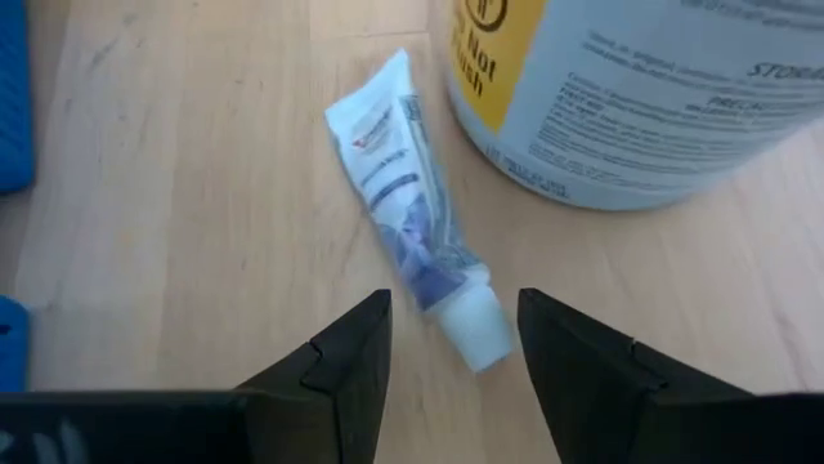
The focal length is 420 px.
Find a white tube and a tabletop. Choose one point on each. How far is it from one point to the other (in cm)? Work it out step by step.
White tube: pixel (415, 224), depth: about 11.6 cm
Tabletop: pixel (195, 193), depth: about 14.2 cm
Offset across the image: about 7.6 cm
Depth offset = 14.2 - 11.6 = 2.6 cm
Distance = sqrt(offset across the image^2 + depth offset^2) = sqrt(7.6^2 + 2.6^2) = 8.0 cm
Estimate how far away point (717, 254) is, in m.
0.14
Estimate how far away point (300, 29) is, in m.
0.16
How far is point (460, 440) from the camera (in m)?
0.12
